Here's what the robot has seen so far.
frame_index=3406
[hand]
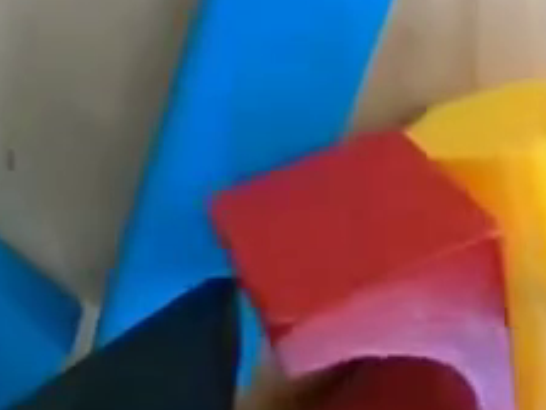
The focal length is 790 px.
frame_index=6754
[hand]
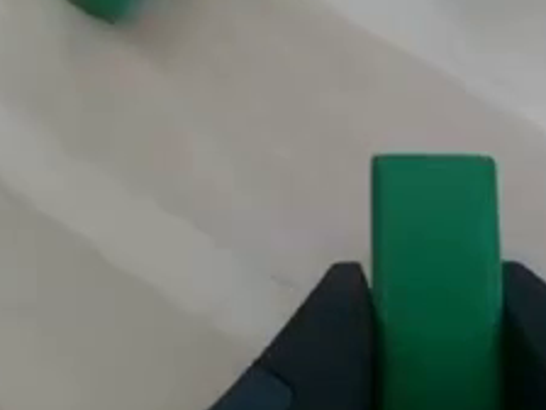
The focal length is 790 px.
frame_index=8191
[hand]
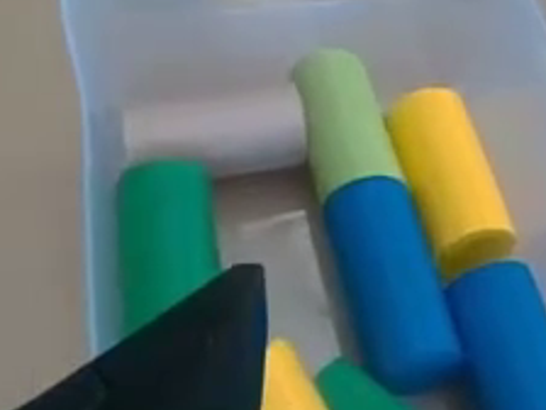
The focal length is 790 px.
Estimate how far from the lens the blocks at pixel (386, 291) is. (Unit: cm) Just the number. 23.2
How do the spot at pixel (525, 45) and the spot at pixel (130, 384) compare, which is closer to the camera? spot at pixel (130, 384)
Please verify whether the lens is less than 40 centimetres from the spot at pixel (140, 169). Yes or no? Yes
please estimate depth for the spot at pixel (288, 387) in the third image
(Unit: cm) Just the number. 18.7
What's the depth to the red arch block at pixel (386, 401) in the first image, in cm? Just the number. 13.0
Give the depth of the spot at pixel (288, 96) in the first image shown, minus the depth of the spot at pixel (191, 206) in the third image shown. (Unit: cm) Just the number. -13.7
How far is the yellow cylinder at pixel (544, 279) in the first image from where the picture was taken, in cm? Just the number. 10.4
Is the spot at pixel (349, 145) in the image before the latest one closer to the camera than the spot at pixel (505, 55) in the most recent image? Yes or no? Yes
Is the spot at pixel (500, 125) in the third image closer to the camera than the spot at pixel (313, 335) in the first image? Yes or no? No
